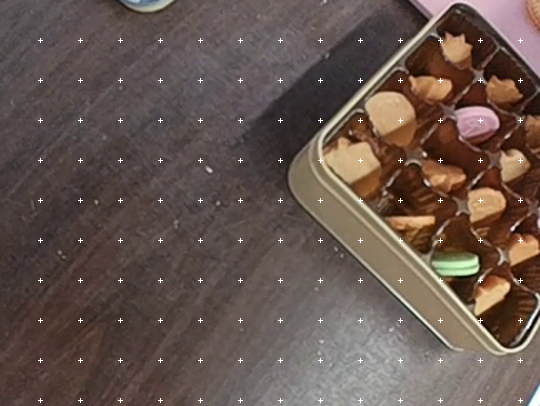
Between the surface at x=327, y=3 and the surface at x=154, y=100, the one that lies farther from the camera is the surface at x=327, y=3.
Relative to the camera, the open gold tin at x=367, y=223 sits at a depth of 26.2 centimeters.
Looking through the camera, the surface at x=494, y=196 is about 30.2 centimeters away.
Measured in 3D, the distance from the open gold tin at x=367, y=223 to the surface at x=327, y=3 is 18.6 centimeters.
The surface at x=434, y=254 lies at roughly 28.8 centimeters from the camera.
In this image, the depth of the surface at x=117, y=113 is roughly 30.0 centimeters.
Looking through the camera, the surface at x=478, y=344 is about 27.0 centimeters away.
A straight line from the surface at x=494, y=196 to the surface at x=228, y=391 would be 20.8 centimeters long.
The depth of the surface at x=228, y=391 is 27.9 centimeters.
